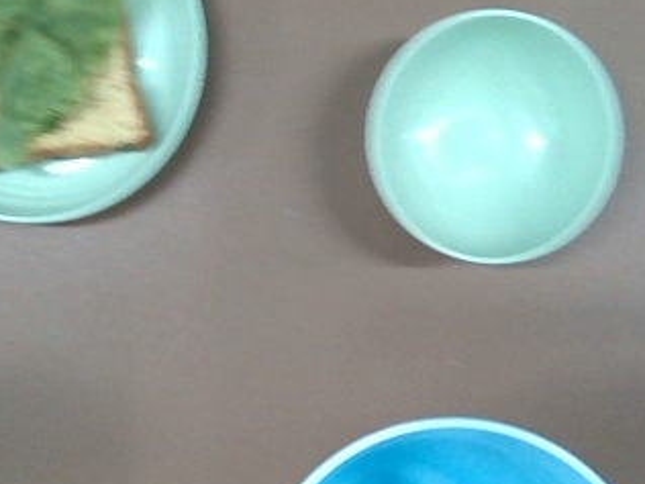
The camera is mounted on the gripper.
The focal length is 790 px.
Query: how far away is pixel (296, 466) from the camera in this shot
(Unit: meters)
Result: It's about 0.484 m away.
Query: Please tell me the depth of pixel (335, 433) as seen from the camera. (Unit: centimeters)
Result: It's about 48.5 cm away.
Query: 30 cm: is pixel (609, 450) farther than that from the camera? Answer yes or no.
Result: yes
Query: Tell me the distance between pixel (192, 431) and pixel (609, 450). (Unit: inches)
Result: About 10.4 in.
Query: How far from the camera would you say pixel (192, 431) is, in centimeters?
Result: It's 48.1 cm away.
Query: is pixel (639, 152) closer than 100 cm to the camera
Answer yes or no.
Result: yes
